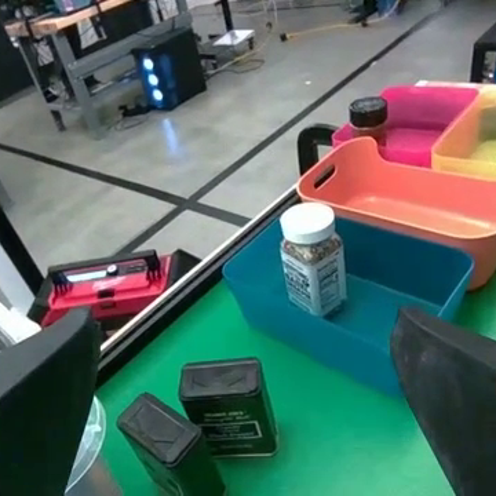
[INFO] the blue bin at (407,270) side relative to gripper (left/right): right
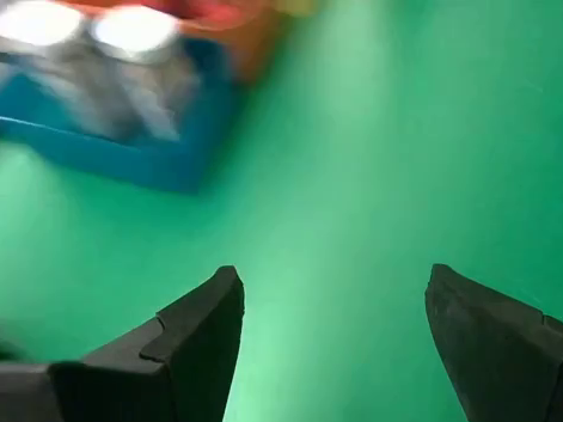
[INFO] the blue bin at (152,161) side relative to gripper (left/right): left
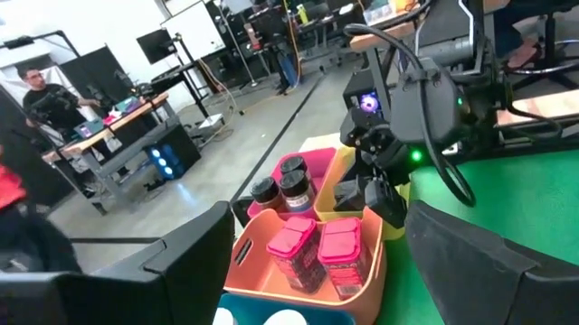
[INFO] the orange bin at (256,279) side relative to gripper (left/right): left
